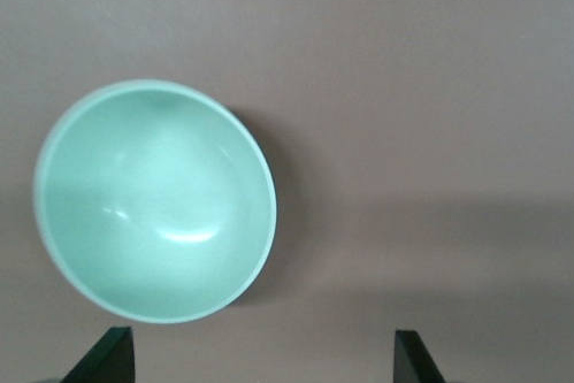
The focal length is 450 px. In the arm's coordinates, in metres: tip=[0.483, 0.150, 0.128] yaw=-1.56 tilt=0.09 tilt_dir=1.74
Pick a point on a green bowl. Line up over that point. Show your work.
Green bowl: pixel (154, 201)
Spot straight below the gripper: (296, 241)
Error right in the picture ≈ -0.092 m
Error up in the picture ≈ 0.029 m
Picture right, in the arm's axes = (cos(yaw), sin(yaw)) = (cos(-1.56), sin(-1.56)) = (0.011, -1.000)
Picture up, in the arm's axes = (-sin(yaw), cos(yaw)) = (1.000, 0.011)
Move = error right * picture right + error up * picture up = -0.092 * (0.011, -1.000) + 0.029 * (1.000, 0.011) = (0.028, 0.092) m
New position = tip + move = (0.483, 0.150) + (0.028, 0.092) = (0.511, 0.242) m
Length of the move = sqrt(0.028^2 + 0.092^2) = 0.096 m
Lined up to begin with (within 0.02 m)? 0.096 >= 0.02, so no
